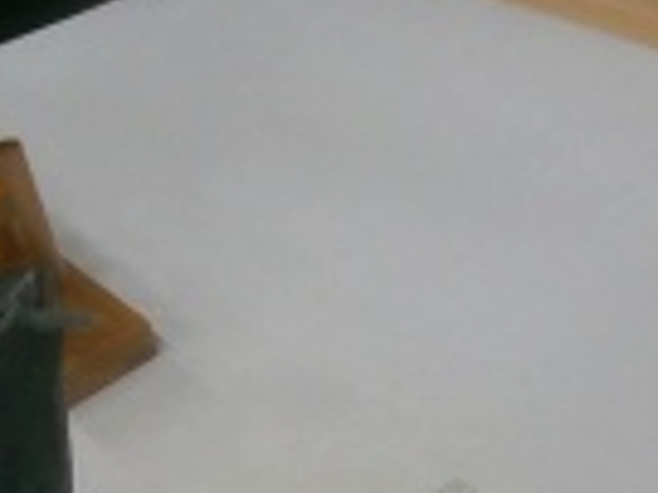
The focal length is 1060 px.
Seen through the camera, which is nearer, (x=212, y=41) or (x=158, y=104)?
(x=158, y=104)

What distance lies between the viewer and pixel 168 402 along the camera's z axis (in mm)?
365

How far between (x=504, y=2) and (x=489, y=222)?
214 mm

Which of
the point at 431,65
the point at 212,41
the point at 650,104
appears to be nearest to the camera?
the point at 650,104

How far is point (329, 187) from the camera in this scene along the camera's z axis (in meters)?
0.458

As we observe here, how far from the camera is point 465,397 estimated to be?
1.129 feet

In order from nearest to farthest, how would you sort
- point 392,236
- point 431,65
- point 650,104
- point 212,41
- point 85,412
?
point 85,412
point 392,236
point 650,104
point 431,65
point 212,41

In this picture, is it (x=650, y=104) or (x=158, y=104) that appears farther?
(x=158, y=104)

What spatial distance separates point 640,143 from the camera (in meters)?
0.452

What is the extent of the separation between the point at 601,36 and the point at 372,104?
0.130 metres

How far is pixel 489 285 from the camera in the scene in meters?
0.389

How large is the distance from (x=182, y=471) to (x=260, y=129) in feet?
0.694

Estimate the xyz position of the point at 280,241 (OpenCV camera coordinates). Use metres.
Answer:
(-0.018, -0.002, 0.432)

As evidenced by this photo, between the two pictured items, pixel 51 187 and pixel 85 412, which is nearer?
pixel 85 412

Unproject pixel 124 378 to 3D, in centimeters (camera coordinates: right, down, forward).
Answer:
(-6.9, 4.5, 37.8)

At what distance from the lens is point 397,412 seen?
34.4 cm

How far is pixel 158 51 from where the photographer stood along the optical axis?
594 mm

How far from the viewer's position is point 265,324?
0.391 meters

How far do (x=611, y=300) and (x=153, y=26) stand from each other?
1.157 ft

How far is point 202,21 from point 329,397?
32.7cm

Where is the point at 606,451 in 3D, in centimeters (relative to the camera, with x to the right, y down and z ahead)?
(8.5, 6.3, 31.6)

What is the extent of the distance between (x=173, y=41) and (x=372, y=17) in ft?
0.365

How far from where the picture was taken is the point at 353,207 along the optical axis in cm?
44.4
